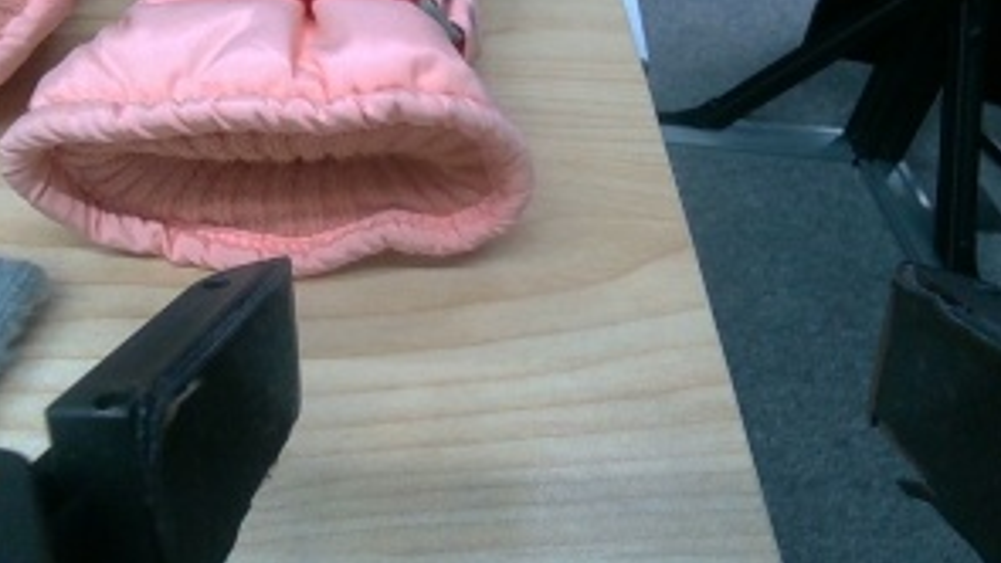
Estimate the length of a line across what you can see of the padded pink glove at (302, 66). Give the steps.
Physical size ≈ 8.9 cm
Edge pixels: (32, 104), (473, 43)
Apparent size = √((473 − 32)² + (104 − 43)²) = 445 px
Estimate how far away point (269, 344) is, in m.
0.085
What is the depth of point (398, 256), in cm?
17.0
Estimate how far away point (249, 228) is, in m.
0.159
